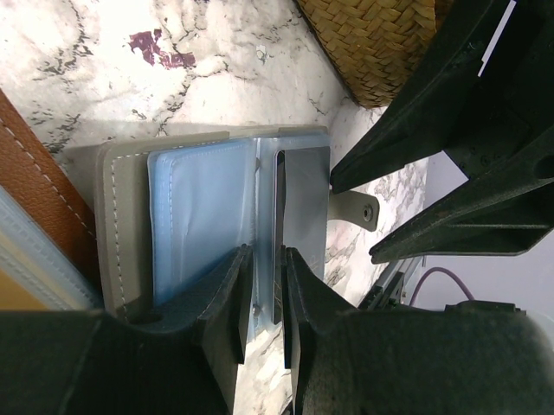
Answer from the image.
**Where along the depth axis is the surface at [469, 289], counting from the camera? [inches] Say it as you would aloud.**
Twenty-six inches.

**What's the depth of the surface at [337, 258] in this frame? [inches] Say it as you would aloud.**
Eleven inches.

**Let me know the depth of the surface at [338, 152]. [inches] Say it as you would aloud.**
Nine inches.

